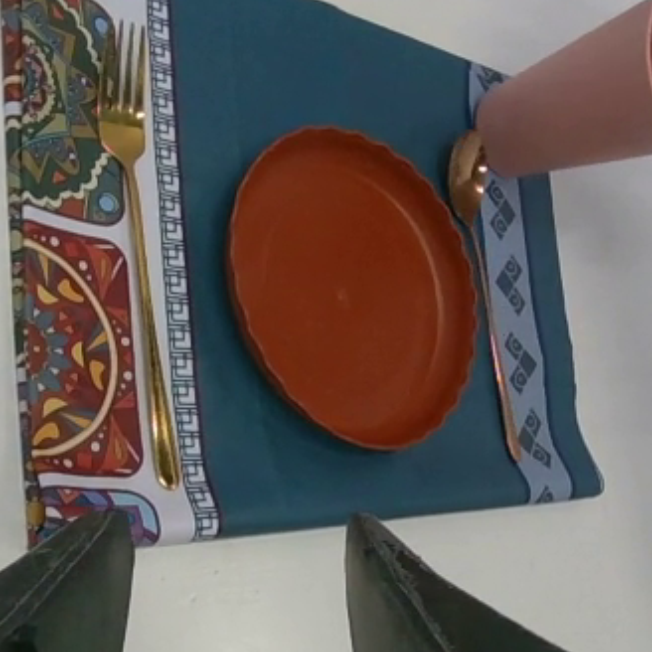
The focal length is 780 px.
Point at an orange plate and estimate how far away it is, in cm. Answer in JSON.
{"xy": [354, 293], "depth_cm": 43.3}
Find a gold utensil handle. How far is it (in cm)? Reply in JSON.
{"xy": [163, 442], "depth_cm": 34.8}
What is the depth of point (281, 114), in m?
0.419
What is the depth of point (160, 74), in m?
0.375
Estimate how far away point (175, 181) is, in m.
0.374
